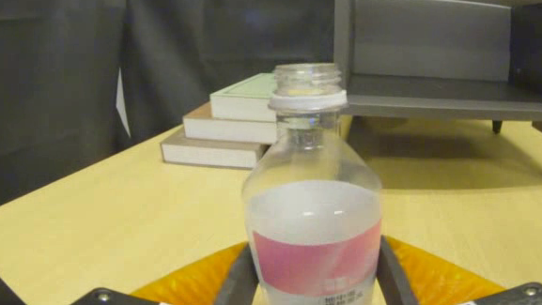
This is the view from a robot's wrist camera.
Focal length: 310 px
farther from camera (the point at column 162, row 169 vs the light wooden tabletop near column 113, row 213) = the point at column 162, row 169
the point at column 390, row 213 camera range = 34.5 cm
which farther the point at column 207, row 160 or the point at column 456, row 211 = the point at column 207, row 160
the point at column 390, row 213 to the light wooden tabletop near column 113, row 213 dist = 36.9 cm
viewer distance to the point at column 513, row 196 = 31.6 cm
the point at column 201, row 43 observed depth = 88.3 cm
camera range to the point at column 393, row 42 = 53.3 cm
